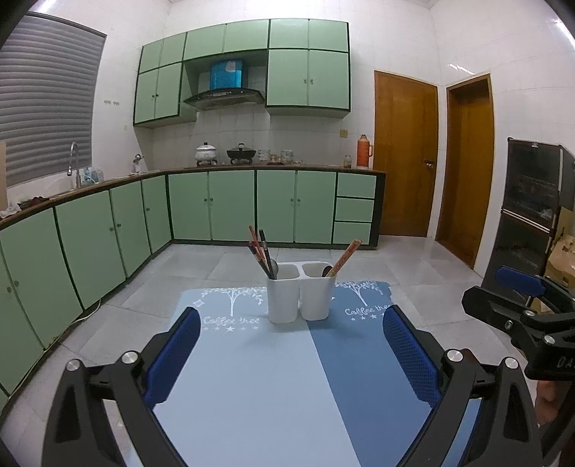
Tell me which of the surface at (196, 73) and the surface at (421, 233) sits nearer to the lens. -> The surface at (196, 73), I think.
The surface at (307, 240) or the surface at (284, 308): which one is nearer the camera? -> It's the surface at (284, 308).
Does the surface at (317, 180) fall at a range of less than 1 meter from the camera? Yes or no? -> No
